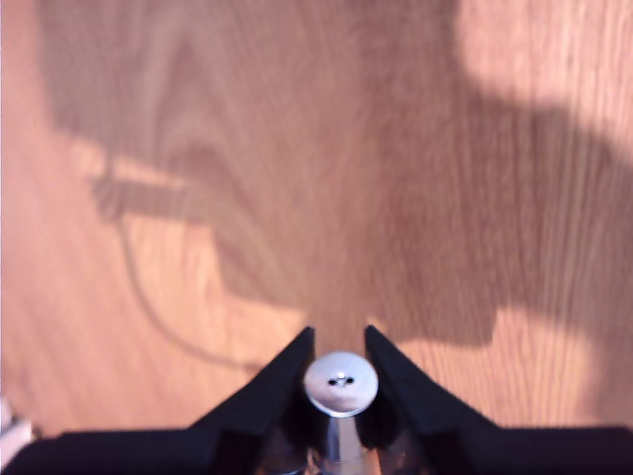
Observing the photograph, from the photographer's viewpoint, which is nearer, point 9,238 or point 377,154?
point 377,154

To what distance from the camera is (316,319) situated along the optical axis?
6.69 inches

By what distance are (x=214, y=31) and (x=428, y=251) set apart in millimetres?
90

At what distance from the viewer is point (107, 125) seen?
15.7 centimetres

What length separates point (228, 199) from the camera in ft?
0.510

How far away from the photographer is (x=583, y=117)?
0.354 feet

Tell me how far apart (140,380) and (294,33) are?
0.193 metres

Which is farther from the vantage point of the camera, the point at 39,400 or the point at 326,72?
the point at 39,400

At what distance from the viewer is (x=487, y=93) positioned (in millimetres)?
112

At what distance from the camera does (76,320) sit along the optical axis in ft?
0.742

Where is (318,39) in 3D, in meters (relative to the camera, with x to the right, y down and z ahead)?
(-0.002, -0.055, 0.119)

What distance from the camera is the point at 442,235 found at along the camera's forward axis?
5.32 inches

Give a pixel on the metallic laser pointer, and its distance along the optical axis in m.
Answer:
[340,383], 0.104 m

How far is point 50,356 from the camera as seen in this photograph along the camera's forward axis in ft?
0.839

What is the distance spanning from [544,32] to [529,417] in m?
0.126

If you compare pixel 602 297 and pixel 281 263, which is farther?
pixel 281 263

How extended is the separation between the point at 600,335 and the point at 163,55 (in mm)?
157

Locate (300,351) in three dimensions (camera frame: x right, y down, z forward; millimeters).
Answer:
(-7, 27, 113)
